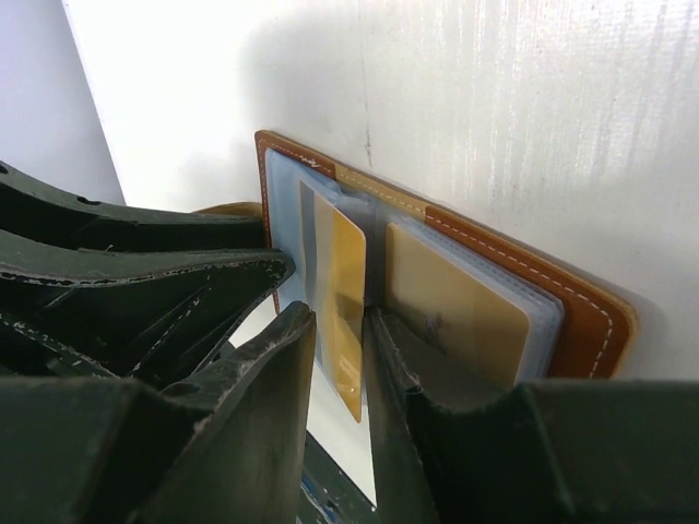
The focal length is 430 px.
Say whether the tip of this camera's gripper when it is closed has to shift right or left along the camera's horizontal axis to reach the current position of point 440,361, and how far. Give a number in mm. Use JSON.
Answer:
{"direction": "right", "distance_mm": 22}

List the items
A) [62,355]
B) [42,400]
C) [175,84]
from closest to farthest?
[42,400]
[62,355]
[175,84]

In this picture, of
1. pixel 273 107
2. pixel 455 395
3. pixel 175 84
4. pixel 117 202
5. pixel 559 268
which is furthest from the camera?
pixel 117 202

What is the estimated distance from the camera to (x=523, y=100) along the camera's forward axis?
87 millimetres

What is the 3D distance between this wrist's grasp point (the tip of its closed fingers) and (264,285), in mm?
47

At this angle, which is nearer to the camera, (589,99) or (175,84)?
(589,99)

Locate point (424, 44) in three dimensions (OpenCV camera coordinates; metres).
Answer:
(0.018, -0.052, 0.102)

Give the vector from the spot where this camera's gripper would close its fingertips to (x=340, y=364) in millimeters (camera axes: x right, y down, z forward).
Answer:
(-1, 21, 14)

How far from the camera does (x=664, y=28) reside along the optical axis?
0.217ft

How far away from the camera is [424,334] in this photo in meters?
0.127

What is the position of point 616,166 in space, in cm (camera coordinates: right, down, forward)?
(4.9, -1.7, 7.8)

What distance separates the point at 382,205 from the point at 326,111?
40 mm

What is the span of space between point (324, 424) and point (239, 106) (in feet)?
0.573

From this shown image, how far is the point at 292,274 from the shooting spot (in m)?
0.185

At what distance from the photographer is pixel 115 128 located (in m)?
0.467

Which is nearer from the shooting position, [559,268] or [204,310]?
[559,268]

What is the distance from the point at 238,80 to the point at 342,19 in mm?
79

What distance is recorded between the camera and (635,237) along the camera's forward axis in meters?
0.080

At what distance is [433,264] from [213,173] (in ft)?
0.573

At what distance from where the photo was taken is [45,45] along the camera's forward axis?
0.562m

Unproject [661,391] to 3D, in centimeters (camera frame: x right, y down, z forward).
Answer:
(2.4, 1.0, 3.2)

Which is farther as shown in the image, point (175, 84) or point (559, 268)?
point (175, 84)

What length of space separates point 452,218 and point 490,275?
0.058 ft

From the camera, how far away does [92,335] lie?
0.152 metres

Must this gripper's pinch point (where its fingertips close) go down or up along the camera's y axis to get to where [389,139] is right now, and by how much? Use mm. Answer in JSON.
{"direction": "up", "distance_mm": 54}

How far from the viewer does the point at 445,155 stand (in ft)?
0.354

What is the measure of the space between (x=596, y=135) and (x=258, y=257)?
0.129 metres
